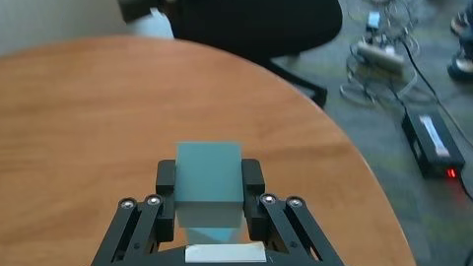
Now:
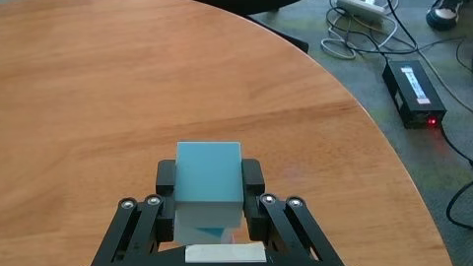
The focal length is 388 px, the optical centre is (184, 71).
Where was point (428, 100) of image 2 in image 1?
[446, 151]
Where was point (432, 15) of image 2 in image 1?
[453, 67]
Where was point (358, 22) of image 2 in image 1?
[377, 70]
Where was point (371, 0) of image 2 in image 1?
[392, 49]
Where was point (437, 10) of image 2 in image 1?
[458, 62]
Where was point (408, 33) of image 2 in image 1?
[428, 84]
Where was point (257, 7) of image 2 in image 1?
[279, 51]
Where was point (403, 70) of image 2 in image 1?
[422, 120]
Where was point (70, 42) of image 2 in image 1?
[108, 81]
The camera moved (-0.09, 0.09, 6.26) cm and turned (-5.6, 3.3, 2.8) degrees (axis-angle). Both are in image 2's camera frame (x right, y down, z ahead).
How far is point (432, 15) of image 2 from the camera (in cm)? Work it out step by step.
In image 1: (453, 67)
Lens distortion: small
Corrected for the turn = (453, 67) rotated by (5.6, -3.3, -2.8) degrees = (422, 18)
Shift in x = 422 - 432 = -10 px
Pixels from centre = 422 - 184 = 238 px
Depth = (focal length * move right - pixels from centre * move ahead) / shift = (388 * (-0.09) - 238 * 6.26) / (-10) = (-34.92 - 1489.88) / (-10) = -1524.8 / (-10) = 152.5 cm
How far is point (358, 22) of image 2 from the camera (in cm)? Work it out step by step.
In image 1: (377, 70)
Lens distortion: small
Corrected for the turn = (377, 70) rotated by (5.6, -3.3, -2.8) degrees = (350, 24)
Shift in x = 350 - 358 = -8 px, too small to triangulate
Estimated depth ~ 155.4 cm
